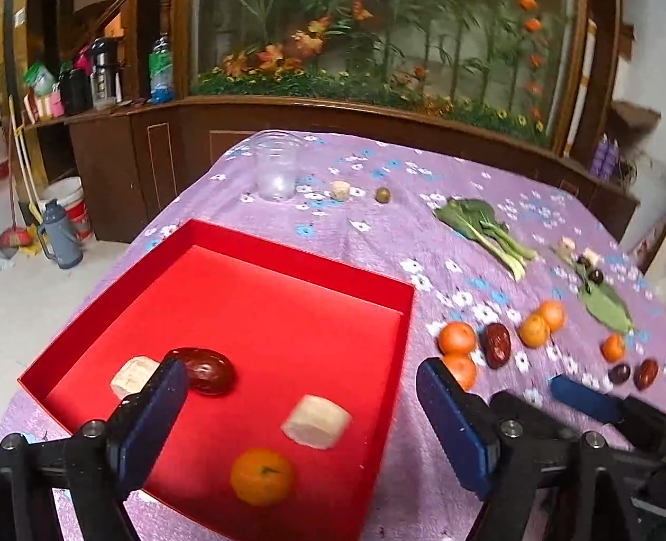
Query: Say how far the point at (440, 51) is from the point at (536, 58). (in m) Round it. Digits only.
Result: 0.50
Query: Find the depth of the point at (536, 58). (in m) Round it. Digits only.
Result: 1.06
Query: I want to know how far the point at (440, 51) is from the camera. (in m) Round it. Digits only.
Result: 1.12
